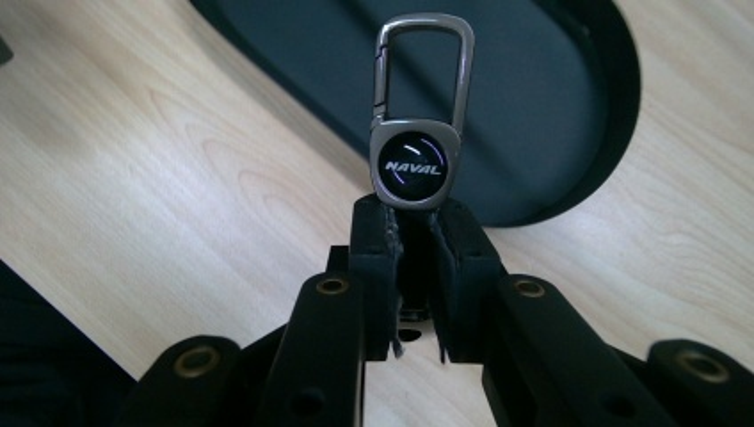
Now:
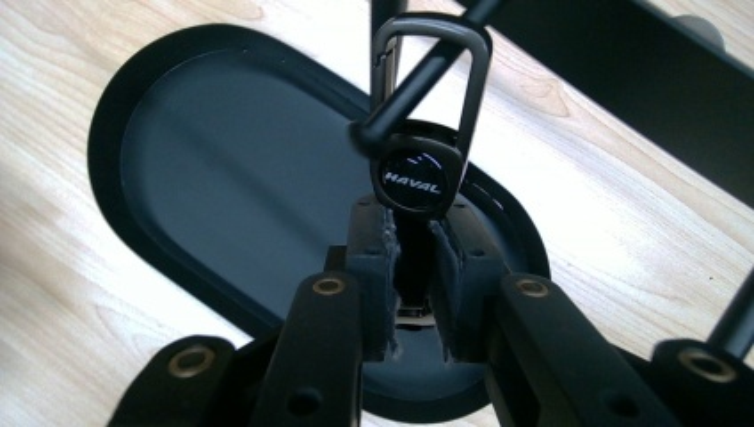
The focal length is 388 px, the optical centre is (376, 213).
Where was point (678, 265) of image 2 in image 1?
out of view
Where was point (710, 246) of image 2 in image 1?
out of view
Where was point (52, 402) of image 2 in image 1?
[102, 182]
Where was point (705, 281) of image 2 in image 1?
out of view
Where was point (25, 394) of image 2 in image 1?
[77, 170]
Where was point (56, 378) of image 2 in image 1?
[107, 158]
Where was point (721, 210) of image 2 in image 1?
out of view
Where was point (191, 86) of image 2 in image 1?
out of view
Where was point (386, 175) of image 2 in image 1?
on the gripper
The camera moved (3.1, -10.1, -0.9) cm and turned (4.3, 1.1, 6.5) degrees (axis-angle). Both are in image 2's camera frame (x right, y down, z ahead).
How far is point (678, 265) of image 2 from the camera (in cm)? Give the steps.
Same point in image 1: out of view, so can't triangulate
Depth by eye ≈ 25.7 cm
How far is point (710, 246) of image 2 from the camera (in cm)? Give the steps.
Same point in image 1: out of view, so can't triangulate
Depth by eye ≈ 25.9 cm
